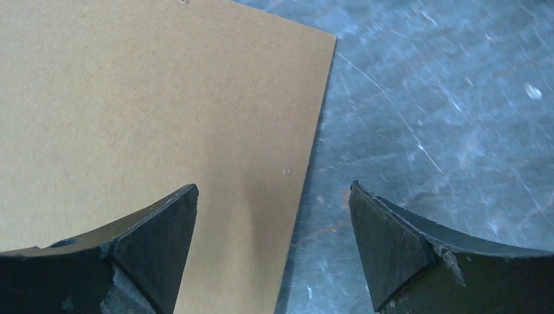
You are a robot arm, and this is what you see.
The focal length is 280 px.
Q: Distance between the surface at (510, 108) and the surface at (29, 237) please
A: 0.316 meters
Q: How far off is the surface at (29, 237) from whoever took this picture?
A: 0.184 meters
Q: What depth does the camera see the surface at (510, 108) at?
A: 0.171 meters
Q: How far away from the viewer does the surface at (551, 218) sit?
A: 0.153 meters
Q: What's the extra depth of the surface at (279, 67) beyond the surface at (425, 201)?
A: 0.044 meters
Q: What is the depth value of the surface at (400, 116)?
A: 0.189 meters
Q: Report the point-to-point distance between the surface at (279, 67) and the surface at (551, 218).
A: 0.190 meters
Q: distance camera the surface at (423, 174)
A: 0.177 meters
